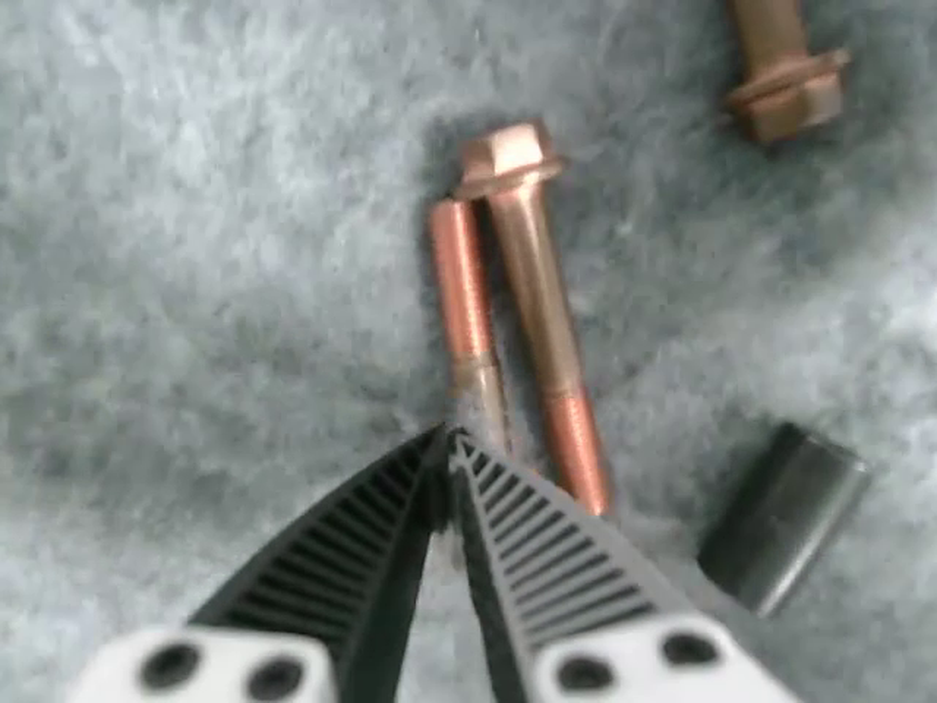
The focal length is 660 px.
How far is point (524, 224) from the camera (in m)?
0.11
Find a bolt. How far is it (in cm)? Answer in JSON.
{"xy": [460, 284], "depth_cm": 11.9}
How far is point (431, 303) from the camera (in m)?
0.12
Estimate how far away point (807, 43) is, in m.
0.12
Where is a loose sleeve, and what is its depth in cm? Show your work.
Position in the image: (785, 511)
Opposite edges: (728, 593), (833, 443)
Size in the image = sqrt((833 - 728)**2 + (593 - 443)**2) = 183 px
True size ~ 3.4 cm
Distance from the camera = focal length * true size / size in the image = 660 * 3.4 / 183 = 12.3 cm
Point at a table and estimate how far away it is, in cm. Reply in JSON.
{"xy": [174, 293], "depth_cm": 12.2}
